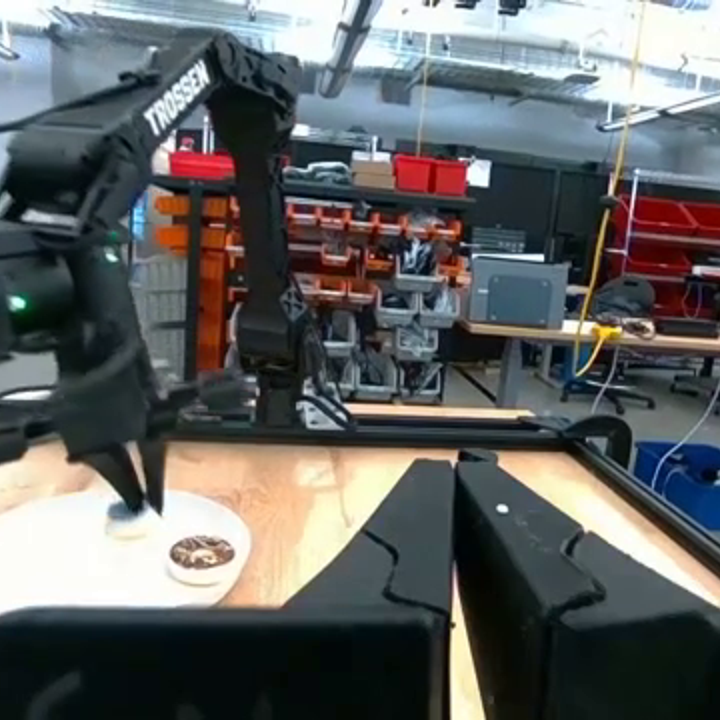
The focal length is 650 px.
I want to touch the tiny brown donut at (199, 559). How should I move, in my own frame in cm?
=> Left by 14.5 cm, down by 23.6 cm, forward by 28.6 cm
